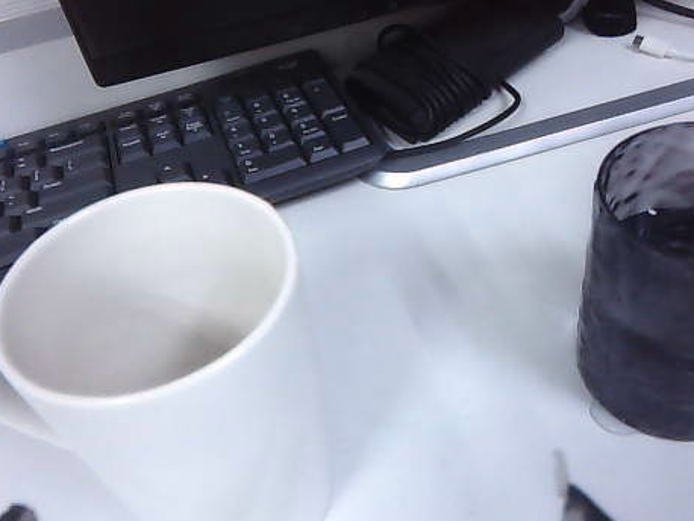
Quick sanity check: the point at column 359, row 252 more than 60 cm out from the camera?
(A) No
(B) Yes
(A) No
how far the point at column 340, row 17 from the point at column 106, row 426
(A) 12.0 cm
(B) 25.9 cm
(C) 56.1 cm
(B) 25.9 cm
How far from the point at column 464, row 441 is the point at column 537, row 503?
(A) 1.9 cm
(B) 6.8 cm
(C) 3.6 cm
(C) 3.6 cm
the depth at the point at column 106, row 426?
(A) 34.5 cm
(B) 17.0 cm
(C) 69.7 cm
(B) 17.0 cm
